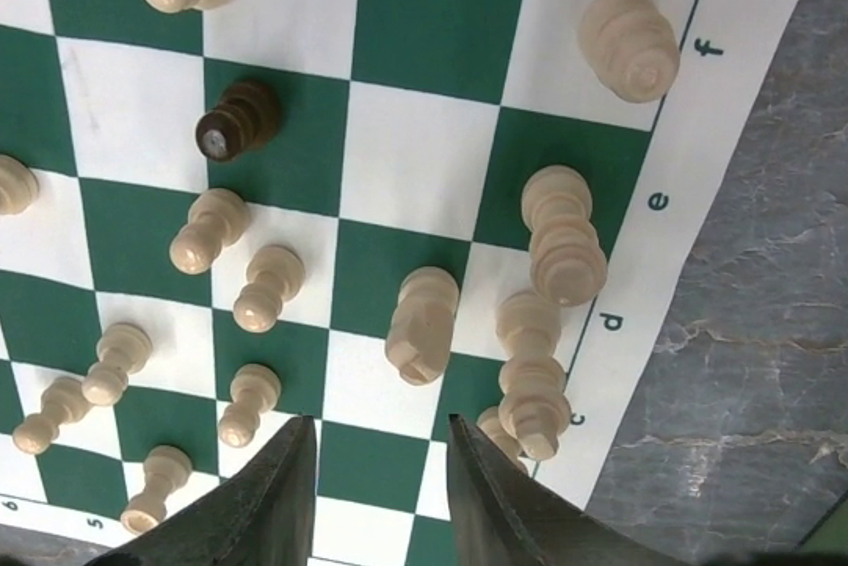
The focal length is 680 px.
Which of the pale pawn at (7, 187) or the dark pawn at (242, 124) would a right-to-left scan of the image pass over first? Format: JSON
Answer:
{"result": "the dark pawn"}
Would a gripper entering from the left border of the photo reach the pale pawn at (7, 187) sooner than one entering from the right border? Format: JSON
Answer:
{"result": "yes"}
